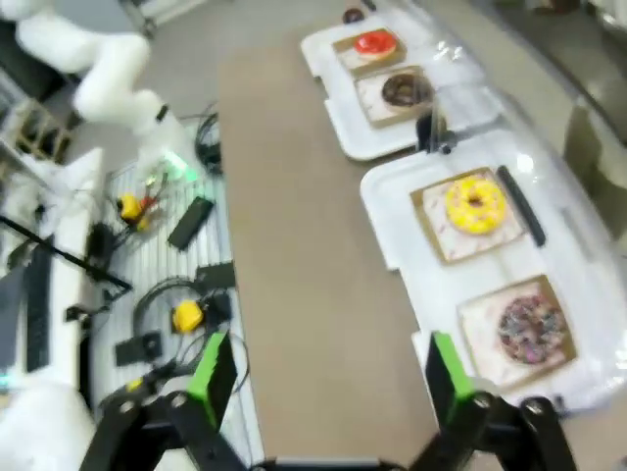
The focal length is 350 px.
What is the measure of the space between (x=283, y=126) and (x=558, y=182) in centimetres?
54.9

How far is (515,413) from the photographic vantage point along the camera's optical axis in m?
0.092

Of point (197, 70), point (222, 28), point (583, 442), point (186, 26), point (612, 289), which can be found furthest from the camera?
point (186, 26)

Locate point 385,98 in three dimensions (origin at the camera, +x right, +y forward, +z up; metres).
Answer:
(0.137, 0.637, 0.279)

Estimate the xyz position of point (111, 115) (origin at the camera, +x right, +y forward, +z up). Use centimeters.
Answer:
(-44.6, 65.7, 28.2)

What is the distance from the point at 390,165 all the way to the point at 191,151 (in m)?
0.598

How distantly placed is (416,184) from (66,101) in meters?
4.505

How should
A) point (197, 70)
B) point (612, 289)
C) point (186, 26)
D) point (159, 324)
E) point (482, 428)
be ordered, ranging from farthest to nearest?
point (186, 26), point (197, 70), point (159, 324), point (612, 289), point (482, 428)

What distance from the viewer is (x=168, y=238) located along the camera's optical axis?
840mm

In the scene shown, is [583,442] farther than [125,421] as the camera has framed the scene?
Yes

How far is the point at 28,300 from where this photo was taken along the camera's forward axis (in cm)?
81.4

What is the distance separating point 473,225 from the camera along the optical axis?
0.480 metres

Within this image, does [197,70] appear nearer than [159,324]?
No

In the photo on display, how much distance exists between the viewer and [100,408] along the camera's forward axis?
694mm

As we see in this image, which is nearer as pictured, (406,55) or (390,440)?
(390,440)

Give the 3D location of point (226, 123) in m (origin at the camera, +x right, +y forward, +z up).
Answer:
(-0.202, 0.771, 0.278)

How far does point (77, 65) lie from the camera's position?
0.613 metres

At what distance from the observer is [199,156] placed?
0.921m

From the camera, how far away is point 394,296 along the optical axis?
501 millimetres

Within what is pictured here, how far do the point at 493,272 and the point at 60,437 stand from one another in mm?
599

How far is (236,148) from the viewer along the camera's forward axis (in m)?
0.723

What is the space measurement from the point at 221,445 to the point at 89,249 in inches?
40.87

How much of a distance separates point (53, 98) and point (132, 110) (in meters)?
4.516
